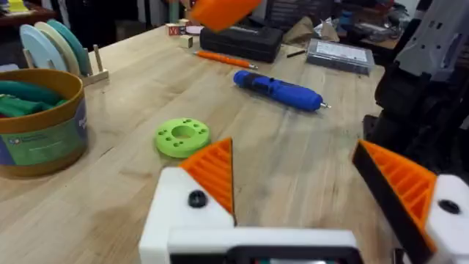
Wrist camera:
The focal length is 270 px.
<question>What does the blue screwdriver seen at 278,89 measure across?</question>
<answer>The blue screwdriver seen at 278,89: about 4.7 cm.</answer>
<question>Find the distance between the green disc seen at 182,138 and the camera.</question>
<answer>Depth: 44.4 cm.</answer>
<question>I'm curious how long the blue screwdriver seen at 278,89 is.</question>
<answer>close to 21.7 cm</answer>
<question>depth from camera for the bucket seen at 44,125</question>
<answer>The camera is 31.1 cm from the bucket seen at 44,125.</answer>
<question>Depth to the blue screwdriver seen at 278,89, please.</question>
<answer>It's 56.8 cm away.</answer>
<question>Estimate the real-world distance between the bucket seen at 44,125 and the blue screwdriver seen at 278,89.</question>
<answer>Roughly 41.8 cm in a straight line.</answer>
